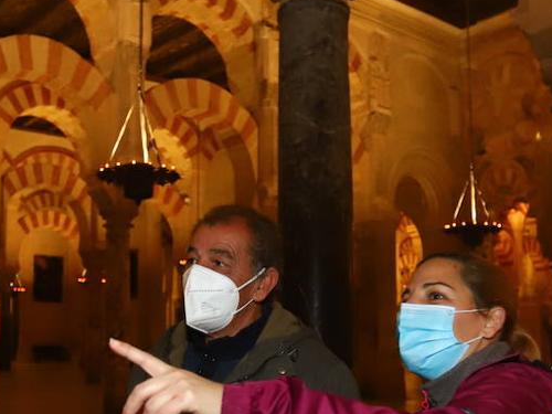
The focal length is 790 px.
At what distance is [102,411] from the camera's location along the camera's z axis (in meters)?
7.52

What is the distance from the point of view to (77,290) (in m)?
20.9

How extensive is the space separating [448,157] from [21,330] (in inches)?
498

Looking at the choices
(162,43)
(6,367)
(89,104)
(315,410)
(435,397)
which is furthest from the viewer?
(6,367)

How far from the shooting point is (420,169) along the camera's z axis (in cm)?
1118

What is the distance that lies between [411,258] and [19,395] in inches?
331

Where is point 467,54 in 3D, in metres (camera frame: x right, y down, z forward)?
(2.42, -1.91, 10.79)

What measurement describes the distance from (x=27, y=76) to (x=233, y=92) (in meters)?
2.30

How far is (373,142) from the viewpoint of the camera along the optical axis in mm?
10031

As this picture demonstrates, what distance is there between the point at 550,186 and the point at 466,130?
188 centimetres

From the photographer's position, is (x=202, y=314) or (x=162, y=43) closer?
(x=202, y=314)

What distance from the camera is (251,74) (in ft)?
28.4

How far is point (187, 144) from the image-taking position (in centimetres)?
1129

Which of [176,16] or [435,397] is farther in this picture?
[176,16]

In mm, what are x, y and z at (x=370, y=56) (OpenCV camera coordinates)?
(1111, -1794, 10095)

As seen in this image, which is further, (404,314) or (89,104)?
(89,104)

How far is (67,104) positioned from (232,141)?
210 cm

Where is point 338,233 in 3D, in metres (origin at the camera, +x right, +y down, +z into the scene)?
(0.22, 0.10, 2.96)

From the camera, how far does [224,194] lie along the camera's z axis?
12284 mm

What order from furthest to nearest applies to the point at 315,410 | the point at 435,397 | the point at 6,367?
the point at 6,367 → the point at 435,397 → the point at 315,410

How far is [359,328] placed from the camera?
1046 cm

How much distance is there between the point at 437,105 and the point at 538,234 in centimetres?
239

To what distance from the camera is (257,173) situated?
29.5 feet
